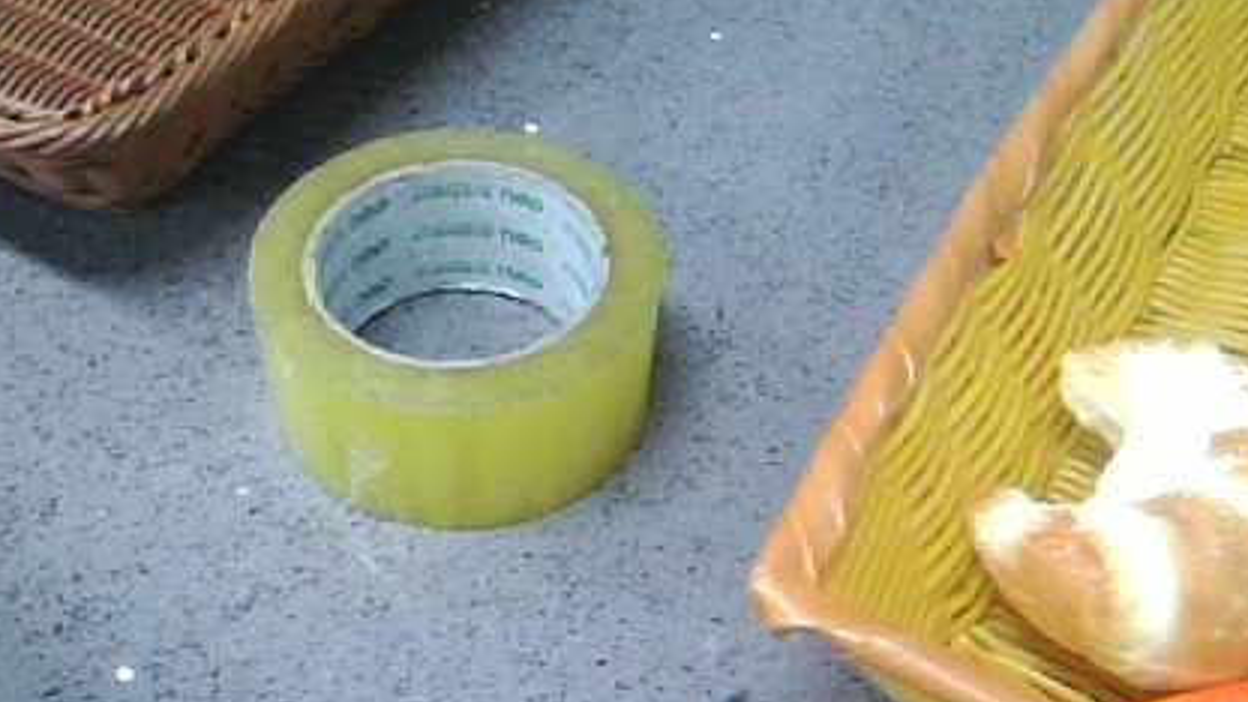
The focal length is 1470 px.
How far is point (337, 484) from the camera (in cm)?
40.0
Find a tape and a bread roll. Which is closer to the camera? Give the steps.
Tape: pixel (451, 211), depth ≈ 43.2 cm
Bread roll: pixel (1231, 550), depth ≈ 31.3 cm
Comparison: 31.3 < 43.2
Closer to the camera: bread roll
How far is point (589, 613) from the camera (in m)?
0.379
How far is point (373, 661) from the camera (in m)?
0.371
